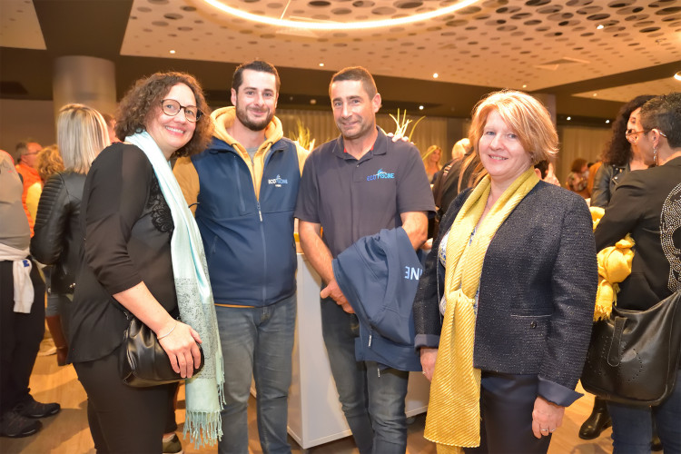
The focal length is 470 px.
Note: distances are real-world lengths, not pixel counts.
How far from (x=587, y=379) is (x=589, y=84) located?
10.7 metres

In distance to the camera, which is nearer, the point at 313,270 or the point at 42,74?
the point at 313,270

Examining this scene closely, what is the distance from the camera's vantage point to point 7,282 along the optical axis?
266 cm

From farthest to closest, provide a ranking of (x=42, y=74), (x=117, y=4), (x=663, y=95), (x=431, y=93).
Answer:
1. (x=431, y=93)
2. (x=42, y=74)
3. (x=117, y=4)
4. (x=663, y=95)

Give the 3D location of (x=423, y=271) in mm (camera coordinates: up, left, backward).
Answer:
(-165, -305, -1739)

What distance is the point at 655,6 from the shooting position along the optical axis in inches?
236

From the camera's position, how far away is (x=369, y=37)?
691 centimetres

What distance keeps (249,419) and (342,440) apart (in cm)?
63

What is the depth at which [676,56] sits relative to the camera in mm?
8477

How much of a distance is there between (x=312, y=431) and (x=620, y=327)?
157 centimetres

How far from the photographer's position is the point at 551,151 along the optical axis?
1.44 metres

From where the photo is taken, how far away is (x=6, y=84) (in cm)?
956

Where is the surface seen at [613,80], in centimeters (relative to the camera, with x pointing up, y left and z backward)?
(316, -588, -1020)

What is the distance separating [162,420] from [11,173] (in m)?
1.98

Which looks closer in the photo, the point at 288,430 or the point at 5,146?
the point at 288,430

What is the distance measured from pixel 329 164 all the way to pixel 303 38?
534cm

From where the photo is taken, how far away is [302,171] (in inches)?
84.4

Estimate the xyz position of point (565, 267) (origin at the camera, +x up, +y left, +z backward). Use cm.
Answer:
(-11, -62, -130)

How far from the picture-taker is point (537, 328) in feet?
4.44

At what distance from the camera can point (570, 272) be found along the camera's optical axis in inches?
51.0

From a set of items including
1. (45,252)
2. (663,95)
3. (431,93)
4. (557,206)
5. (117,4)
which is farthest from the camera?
(431,93)

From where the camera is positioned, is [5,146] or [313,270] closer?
[313,270]

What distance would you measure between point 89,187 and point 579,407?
316 cm
